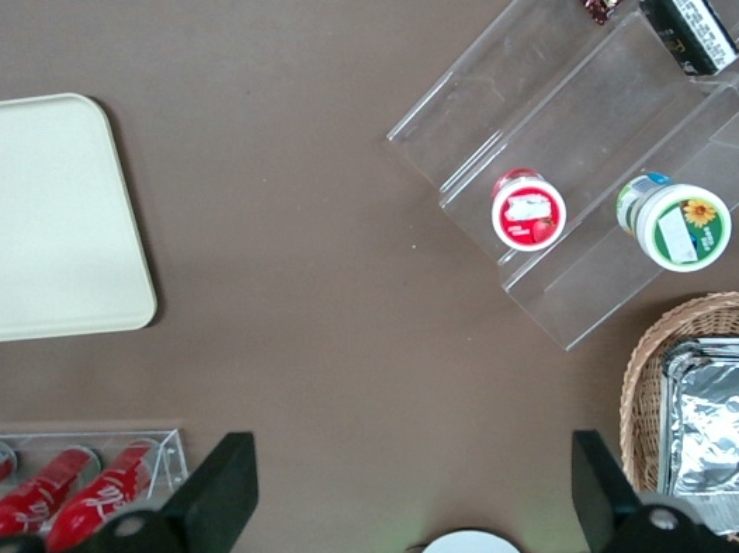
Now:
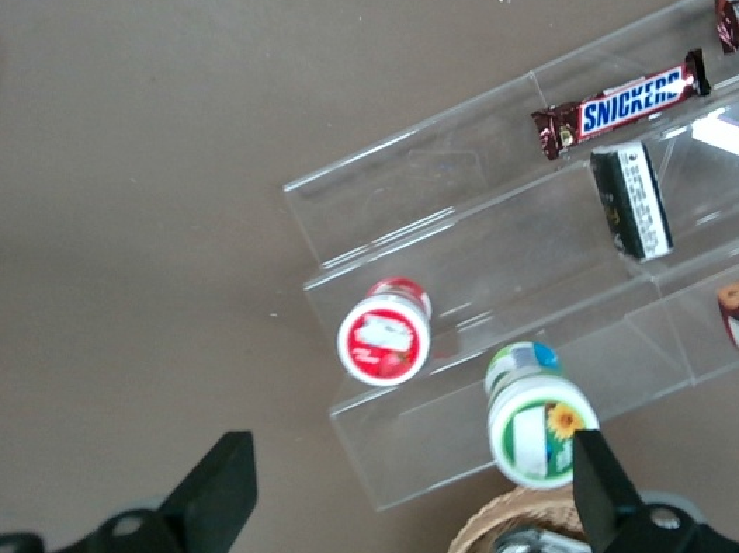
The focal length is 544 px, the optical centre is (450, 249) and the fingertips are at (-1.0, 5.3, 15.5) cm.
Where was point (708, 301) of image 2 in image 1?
out of view
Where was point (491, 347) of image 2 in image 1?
[609, 195]
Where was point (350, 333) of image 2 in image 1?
[501, 217]
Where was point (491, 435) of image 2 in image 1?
[644, 245]
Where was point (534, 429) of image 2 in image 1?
[677, 226]
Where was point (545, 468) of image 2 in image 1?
[695, 253]
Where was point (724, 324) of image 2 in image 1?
out of view
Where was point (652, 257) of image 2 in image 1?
[723, 68]
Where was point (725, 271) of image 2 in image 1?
out of view
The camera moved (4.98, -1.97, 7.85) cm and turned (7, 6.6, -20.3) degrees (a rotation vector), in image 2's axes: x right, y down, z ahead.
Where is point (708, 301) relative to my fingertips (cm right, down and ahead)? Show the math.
In image 1: out of view, so can't triangulate
Estimated depth ~ 34.6 cm
Right of the camera ~ 16.6 cm
Down from the camera ~ 3.3 cm
Offset = (right, down, depth) - fingertips = (16.6, 3.3, 34.6) - (-1.0, 5.3, 15.5) = (17.6, -2.0, 19.1) cm
Between the fingers? no
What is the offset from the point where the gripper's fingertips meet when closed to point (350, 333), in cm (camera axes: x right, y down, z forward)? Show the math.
In image 1: (501, 217)
Lens distortion: small
With the camera's turn undone = (501, 217) rotated by (-7, -6.6, 20.3) degrees = (436, 291)
Shift in x = 436 - 350 = 86 px
Pixels from centre = 436 - 450 = -14 px
Depth = (focal length * move right - pixels from centre * move ahead) / shift = (544 * 4.98 - (-14) * 7.85) / 86 = (2709.12 - (-109.9)) / 86 = 2819.02 / 86 = 32.8 cm
Right of the camera = (x - centre x) * depth / focal length = (350 - 450) * 32.8 / 544 = -6.0 cm
Down from the camera = (y - centre y) * depth / focal length = (333 - 249) * 32.8 / 544 = 5.1 cm
Offset = (right, down, depth) - fingertips = (-6.0, 5.1, 32.8) - (-1.0, 5.3, 15.5) = (-5.0, -0.2, 17.3) cm
Between the fingers? no
